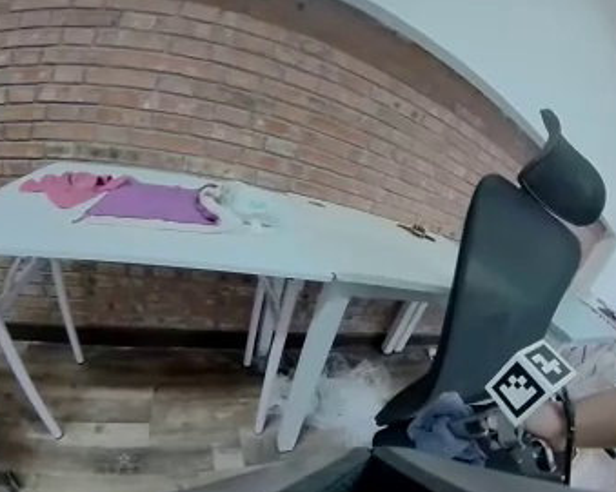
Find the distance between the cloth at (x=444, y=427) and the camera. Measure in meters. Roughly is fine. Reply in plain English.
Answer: From where the picture was taken, the cloth at (x=444, y=427) is about 0.33 m away.
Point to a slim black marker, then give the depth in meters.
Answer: I can't answer that: there isn't a slim black marker in the photo.
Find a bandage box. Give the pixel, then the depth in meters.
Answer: I don't see a bandage box.
